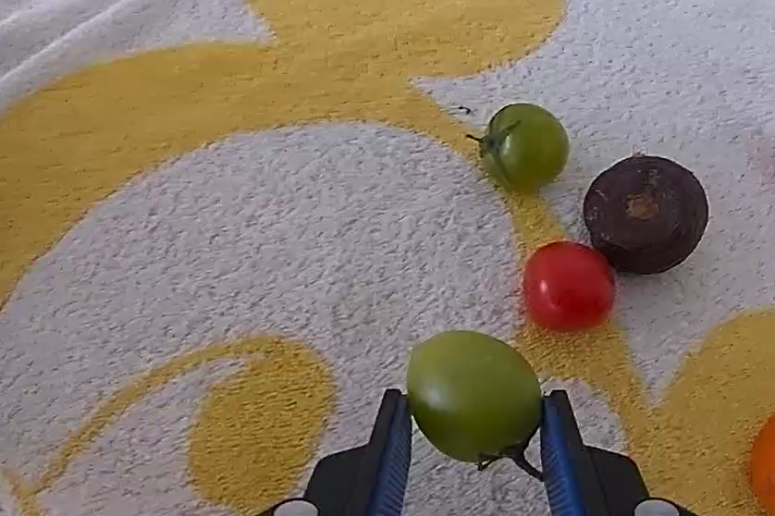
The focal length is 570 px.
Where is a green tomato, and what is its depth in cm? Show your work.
Position in the image: (473, 408)
Endpoints: (443, 331), (503, 457)
Size in pixels = √((503 - 443)² + (457 - 331)²) = 140 px
Physical size ≈ 3.0 cm
Depth = focal length · physical size / size in pixels = 570 · 3.0 / 140 = 12.2 cm
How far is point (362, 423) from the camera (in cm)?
15.5
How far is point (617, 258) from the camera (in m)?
0.177
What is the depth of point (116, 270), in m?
0.166
